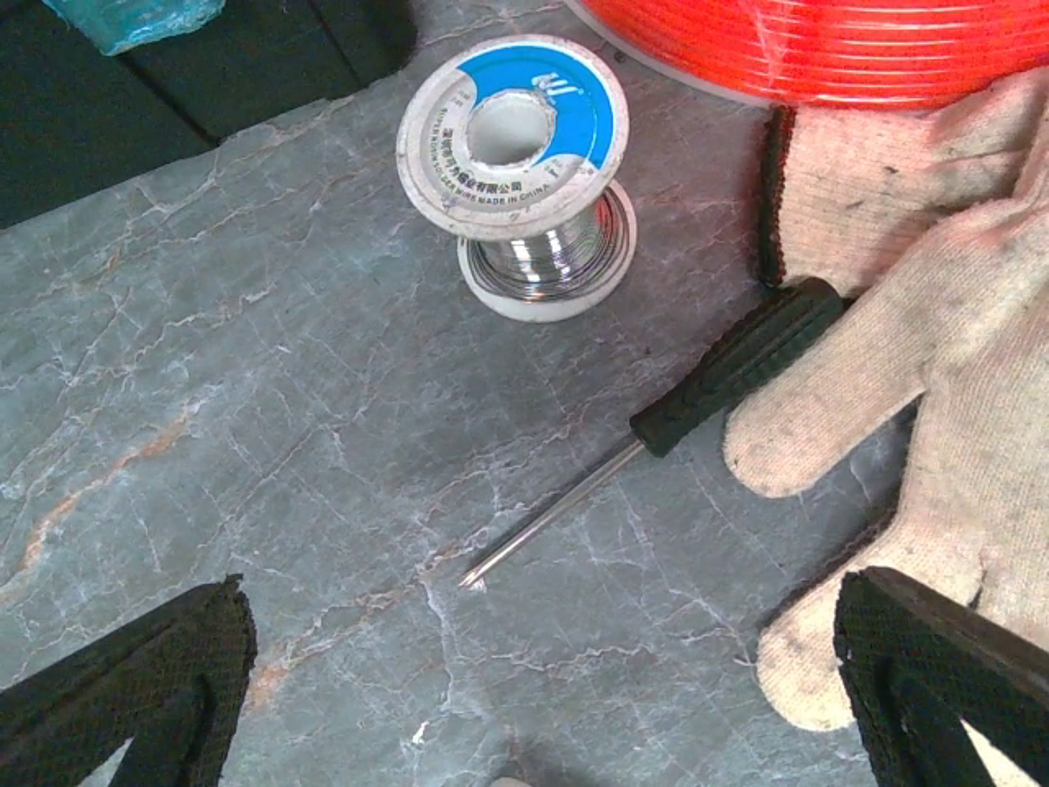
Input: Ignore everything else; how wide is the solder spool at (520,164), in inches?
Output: Best guess: 2.3 in.
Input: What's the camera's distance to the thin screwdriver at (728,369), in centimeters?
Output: It's 18.9 cm away.
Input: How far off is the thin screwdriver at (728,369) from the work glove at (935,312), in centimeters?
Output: Somewhere around 5.8 cm.
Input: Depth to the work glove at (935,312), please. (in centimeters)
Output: Roughly 17.7 cm from the viewpoint.
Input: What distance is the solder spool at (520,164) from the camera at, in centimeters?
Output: That's 16.9 cm.
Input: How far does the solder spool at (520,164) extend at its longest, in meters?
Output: It measures roughly 0.087 m.
